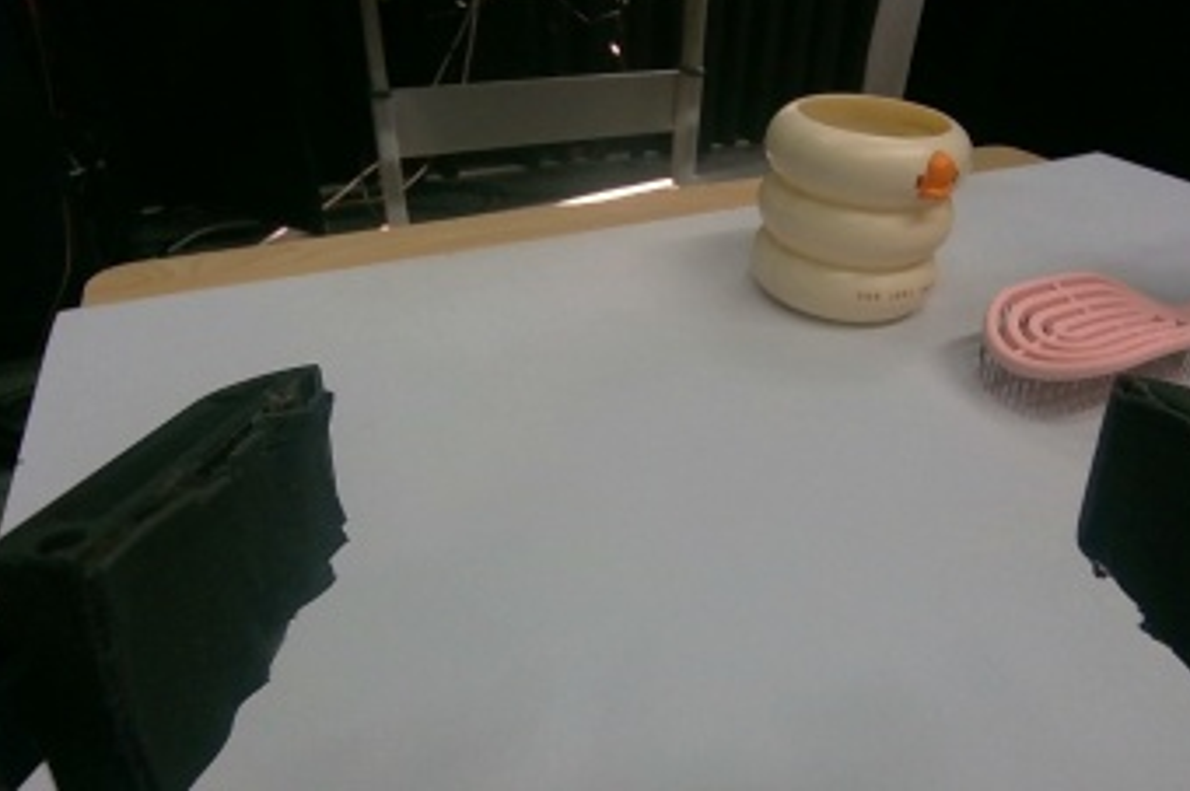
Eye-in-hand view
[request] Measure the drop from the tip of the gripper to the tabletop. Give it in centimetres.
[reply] 13.0
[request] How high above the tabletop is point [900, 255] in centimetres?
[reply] 4.4
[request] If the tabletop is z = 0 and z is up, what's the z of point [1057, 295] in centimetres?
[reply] 3.4
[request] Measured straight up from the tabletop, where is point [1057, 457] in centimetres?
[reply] 0.0
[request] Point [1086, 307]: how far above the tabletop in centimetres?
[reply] 3.2
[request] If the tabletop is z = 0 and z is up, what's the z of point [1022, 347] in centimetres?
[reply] 2.6
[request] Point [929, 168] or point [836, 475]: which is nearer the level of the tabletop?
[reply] point [836, 475]
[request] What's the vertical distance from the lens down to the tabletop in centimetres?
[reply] 19.9
